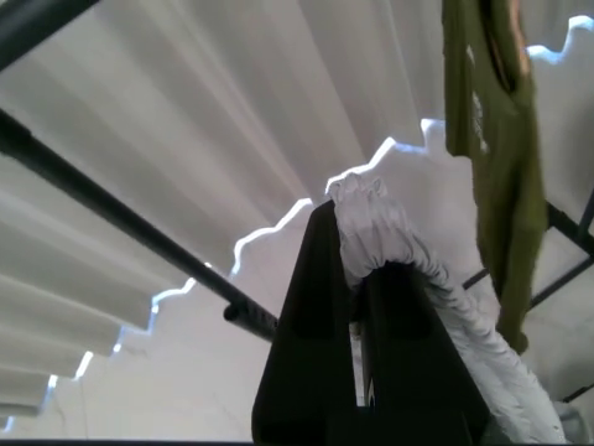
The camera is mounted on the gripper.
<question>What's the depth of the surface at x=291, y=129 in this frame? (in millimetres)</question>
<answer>about 1217 millimetres</answer>
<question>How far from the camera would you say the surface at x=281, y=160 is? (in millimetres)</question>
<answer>about 1270 millimetres</answer>
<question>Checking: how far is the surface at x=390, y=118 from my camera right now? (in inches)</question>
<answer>about 53.4 inches</answer>
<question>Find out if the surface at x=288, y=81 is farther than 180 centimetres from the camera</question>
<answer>no</answer>
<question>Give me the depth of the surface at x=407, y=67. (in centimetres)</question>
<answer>about 118.9 centimetres</answer>
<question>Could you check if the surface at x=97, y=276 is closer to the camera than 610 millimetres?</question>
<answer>no</answer>
